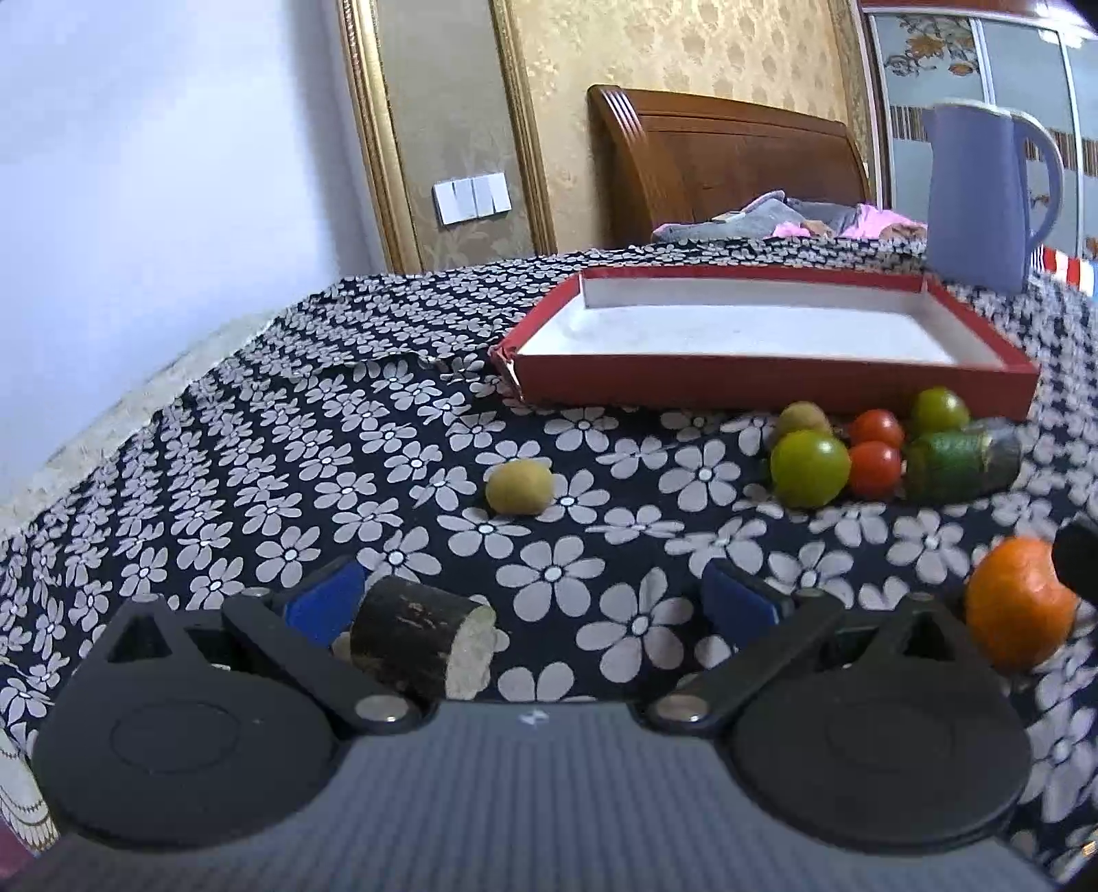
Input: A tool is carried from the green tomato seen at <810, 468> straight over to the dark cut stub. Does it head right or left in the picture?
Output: left
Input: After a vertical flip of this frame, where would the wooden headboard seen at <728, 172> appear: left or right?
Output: right
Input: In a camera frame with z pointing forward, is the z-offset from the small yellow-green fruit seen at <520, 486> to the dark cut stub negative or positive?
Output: negative
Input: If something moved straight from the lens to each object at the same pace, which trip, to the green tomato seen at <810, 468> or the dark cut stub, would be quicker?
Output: the dark cut stub
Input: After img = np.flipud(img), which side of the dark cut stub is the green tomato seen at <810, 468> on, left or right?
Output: right
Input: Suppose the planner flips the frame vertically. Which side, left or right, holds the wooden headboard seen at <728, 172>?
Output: right
